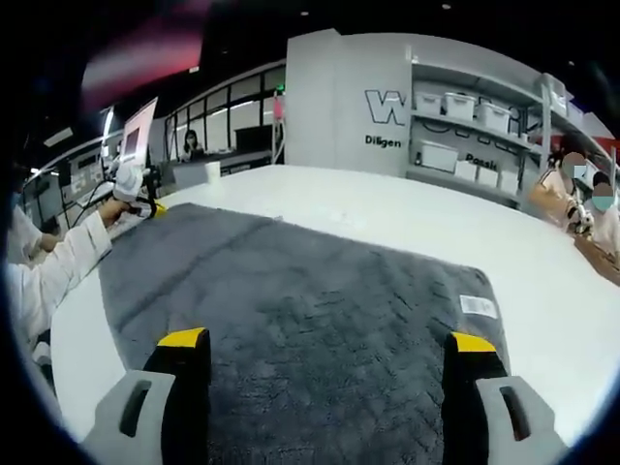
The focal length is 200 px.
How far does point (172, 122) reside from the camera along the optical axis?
14.734ft

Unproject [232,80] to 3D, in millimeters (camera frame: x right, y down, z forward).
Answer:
(-1861, -3401, 3046)

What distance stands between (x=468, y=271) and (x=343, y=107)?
8.873 feet

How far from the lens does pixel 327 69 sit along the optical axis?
6.621ft

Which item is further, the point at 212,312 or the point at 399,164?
the point at 399,164

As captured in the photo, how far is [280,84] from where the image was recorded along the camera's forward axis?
9.515 feet

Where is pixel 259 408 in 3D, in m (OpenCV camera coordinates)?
(-0.044, 0.119, 0.105)

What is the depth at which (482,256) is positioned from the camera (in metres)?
0.29

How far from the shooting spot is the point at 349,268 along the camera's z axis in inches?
10.10

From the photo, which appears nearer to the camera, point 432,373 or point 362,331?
point 432,373

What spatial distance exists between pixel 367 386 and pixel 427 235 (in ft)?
1.00

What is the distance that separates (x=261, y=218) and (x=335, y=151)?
8.182 ft

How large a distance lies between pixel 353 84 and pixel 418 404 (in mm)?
2919

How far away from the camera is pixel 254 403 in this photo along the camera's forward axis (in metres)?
0.11

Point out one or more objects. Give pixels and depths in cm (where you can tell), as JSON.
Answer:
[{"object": "small white label", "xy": [474, 305], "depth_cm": 18.3}, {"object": "white table", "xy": [387, 208], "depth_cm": 47.9}, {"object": "white sleeve", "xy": [58, 265]}, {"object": "dark grey towel", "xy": [310, 300], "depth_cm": 20.7}]

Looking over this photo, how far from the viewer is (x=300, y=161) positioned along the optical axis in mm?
2765

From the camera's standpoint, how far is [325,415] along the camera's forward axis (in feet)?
0.34

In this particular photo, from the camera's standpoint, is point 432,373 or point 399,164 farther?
point 399,164
